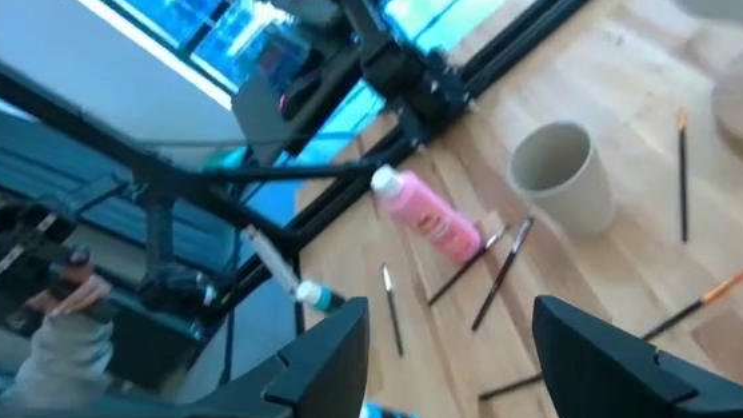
The forward distance from the fingertips along the gripper's pointing direction to the thin dark paintbrush at [731, 283] is 8.8 in.
The left/right displacement of the pink bottle at [404, 195] relative to the tool tip is 1.0 in left.
The arm's lateral step to align the jaws with the thin dark paintbrush at [731, 283] is 9.8 in right.
The approach depth from the fingertips to the pink bottle at [404, 195] is about 13.8 in.
